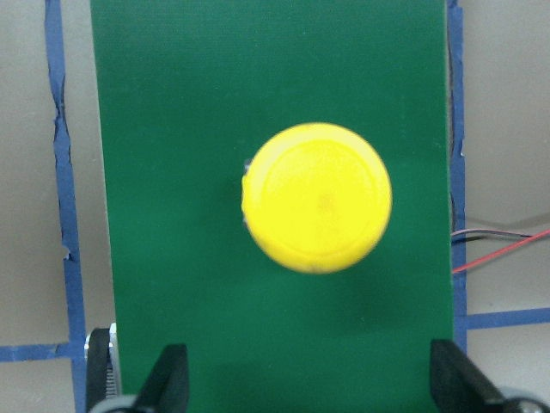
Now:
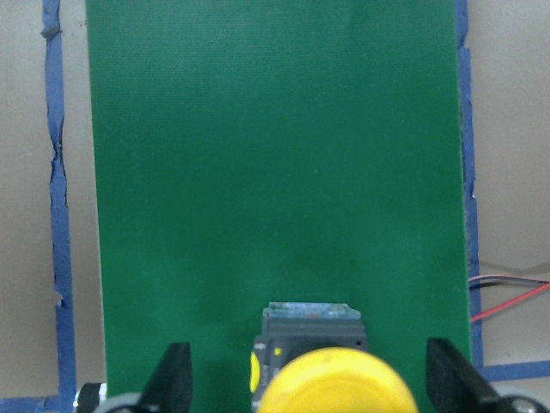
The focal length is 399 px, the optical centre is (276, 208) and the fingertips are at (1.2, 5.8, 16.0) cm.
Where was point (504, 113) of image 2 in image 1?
[495, 72]
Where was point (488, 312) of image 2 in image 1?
[473, 264]
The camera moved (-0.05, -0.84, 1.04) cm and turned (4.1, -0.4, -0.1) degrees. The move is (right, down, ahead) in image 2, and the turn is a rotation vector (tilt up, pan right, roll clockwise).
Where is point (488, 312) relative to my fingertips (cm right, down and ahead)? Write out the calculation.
Same point in image 1: (473, 264)
Lens distortion: small
Corrected for the turn = (473, 264) rotated by (-4.1, 0.4, 0.1) degrees = (479, 294)
Parallax in y = 294 - 312 = -18 px
Pixels from centre = 294 - 208 = 86 px
Depth = (focal length * move down - pixels from centre * move ahead) / parallax = (399 * (-0.84) - 86 * 1.04) / (-18) = (-335.16 - 89.44) / (-18) = -424.6 / (-18) = 23.6 cm
Right of the camera = (x - centre x) * depth / focal length = (488 - 276) * 23.6 / 399 = 12.5 cm
Down from the camera = (y - centre y) * depth / focal length = (312 - 208) * 23.6 / 399 = 6.2 cm
From the fingertips = (right, down, depth) - fingertips = (12.5, 6.2, 23.6) - (1.2, 5.8, 16.0) = (11.3, 0.4, 7.6) cm
Between the fingers? no
